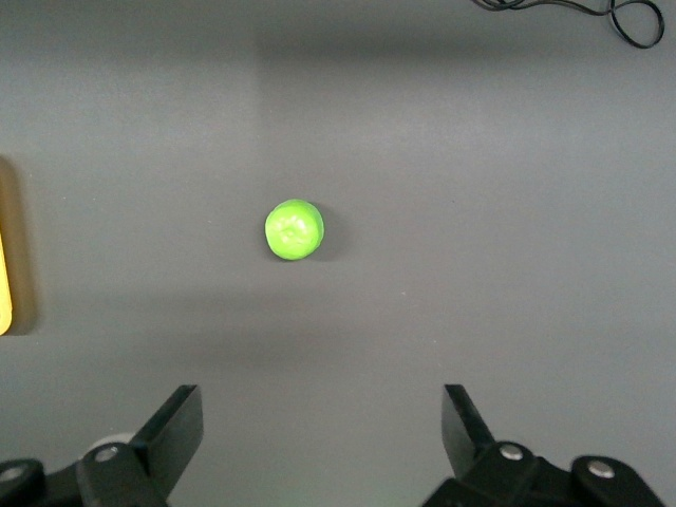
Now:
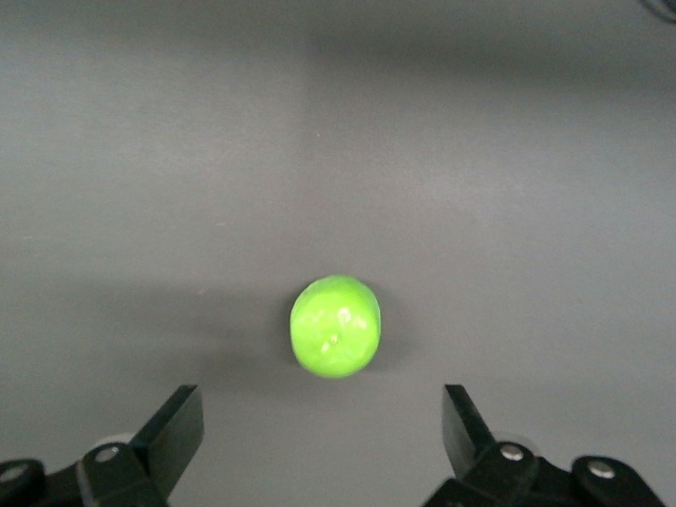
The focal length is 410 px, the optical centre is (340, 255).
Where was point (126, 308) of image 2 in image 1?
[163, 237]
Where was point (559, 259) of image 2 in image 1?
[436, 175]
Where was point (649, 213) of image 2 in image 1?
[492, 138]
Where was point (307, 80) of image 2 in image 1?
[260, 75]
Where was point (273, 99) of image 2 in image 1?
[239, 90]
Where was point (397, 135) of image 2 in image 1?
[322, 105]
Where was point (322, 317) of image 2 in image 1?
[282, 222]
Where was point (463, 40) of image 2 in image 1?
[357, 37]
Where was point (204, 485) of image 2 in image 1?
[227, 346]
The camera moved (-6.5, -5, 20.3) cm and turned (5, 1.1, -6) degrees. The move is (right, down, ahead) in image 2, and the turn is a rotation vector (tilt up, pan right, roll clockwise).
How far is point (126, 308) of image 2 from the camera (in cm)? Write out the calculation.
Match in image 1: (163, 237)
Lens distortion: small
Corrected for the turn = (163, 237) rotated by (-5, -1.1, 6) degrees = (155, 254)
Shift in y = 254 - 308 = -54 px
Pixels from centre = 254 - 255 = -1 px
Depth = (focal length * move down - pixels from centre * move ahead) / shift = (410 * (-5) - (-1) * 20.3) / (-54) = (-2050 - (-20.3)) / (-54) = -2029.7 / (-54) = 37.6 cm
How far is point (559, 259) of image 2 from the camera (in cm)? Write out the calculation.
Match in image 1: (436, 175)
Lens distortion: small
Corrected for the turn = (436, 175) rotated by (-5, -1.1, 6) degrees = (432, 222)
Shift in x = 432 - 559 = -127 px
Pixels from centre = 432 - 340 = 92 px
Depth = (focal length * move right - pixels from centre * move ahead) / shift = (410 * (-6.5) - 92 * 20.3) / (-127) = (-2665 - 1867.6) / (-127) = -4532.6 / (-127) = 35.7 cm
